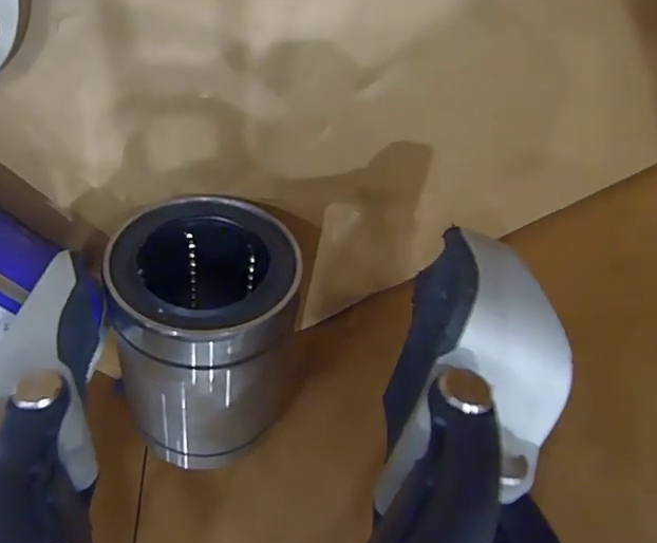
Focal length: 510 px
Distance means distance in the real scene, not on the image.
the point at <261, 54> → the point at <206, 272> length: 5.7 centimetres
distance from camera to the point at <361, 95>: 12.5 centimetres
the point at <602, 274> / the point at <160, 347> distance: 11.6 centimetres
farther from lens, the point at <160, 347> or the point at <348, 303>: The point at <348, 303>
